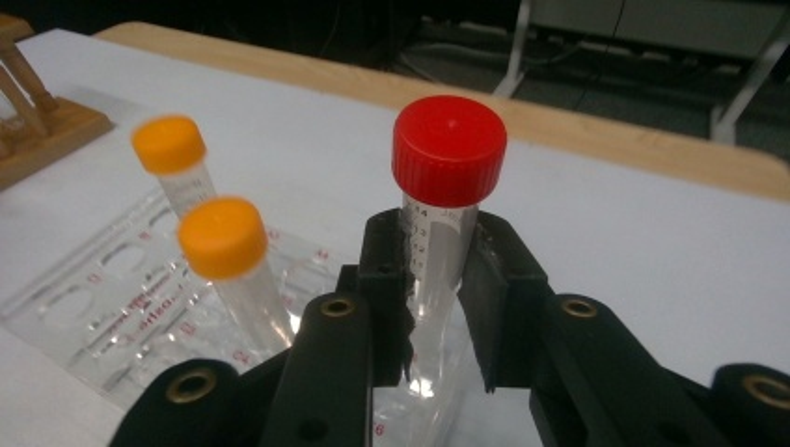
Operator: If the screen darkens row by row starting at the top, which of the orange-capped tube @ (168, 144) or the orange cap @ (222, 241) goes dark first?
Robot: The orange-capped tube.
Operator: If you counted objects on each side of the photo's vertical midline, which side's count, left or right, would leave out the orange-capped tube?
Robot: Right.
Operator: Swinging the camera to the left, is the orange-capped tube lost from view earlier or later than the middle of the current shot?
Robot: Later.
Operator: Would pulling the orange cap @ (222, 241) to the left bring it closer to the centre of the photo?
Robot: No.
